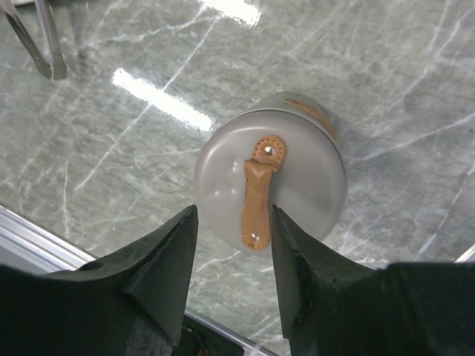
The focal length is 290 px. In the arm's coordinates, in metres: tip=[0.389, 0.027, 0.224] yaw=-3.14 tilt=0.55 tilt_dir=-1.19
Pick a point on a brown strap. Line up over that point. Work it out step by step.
Brown strap: pixel (266, 159)
Going straight down, the gripper lands at: (248, 185)
Error right in the image ≈ 0.010 m
Error up in the image ≈ 0.014 m
Image right, in the arm's axes = (cos(yaw), sin(yaw)) = (cos(-3.14), sin(-3.14)) = (-1.000, -0.002)
Image up, in the arm's axes = (-sin(yaw), cos(yaw)) = (0.002, -1.000)
Move = error right · image right + error up · image up = 0.010 · (-1.000, -0.002) + 0.014 · (0.002, -1.000) = (-0.010, -0.014) m
Target = tip + move = (0.389, 0.027) + (-0.010, -0.014) = (0.379, 0.013) m
Length of the move = √((-0.010)² + (-0.014)²) = 0.017 m
Lined up to begin with (within 0.02 m)? 0.017 < 0.02, so yes
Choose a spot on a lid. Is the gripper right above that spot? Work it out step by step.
Lid: pixel (309, 183)
Going straight down, the gripper lands at: (248, 185)
Error right in the image ≈ 0.037 m
Error up in the image ≈ -0.002 m
Image right, in the arm's axes = (cos(yaw), sin(yaw)) = (cos(-3.14), sin(-3.14)) = (-1.000, -0.002)
Image up, in the arm's axes = (-sin(yaw), cos(yaw)) = (0.002, -1.000)
Move = error right · image right + error up · image up = 0.037 · (-1.000, -0.002) + (-0.002) · (0.002, -1.000) = (-0.037, 0.002) m
Target = tip + move = (0.389, 0.027) + (-0.037, 0.002) = (0.352, 0.029) m
Length of the move = √((-0.037)² + 0.002²) = 0.037 m
Lined up (within 0.02 m)? 0.037 ≥ 0.02, so no
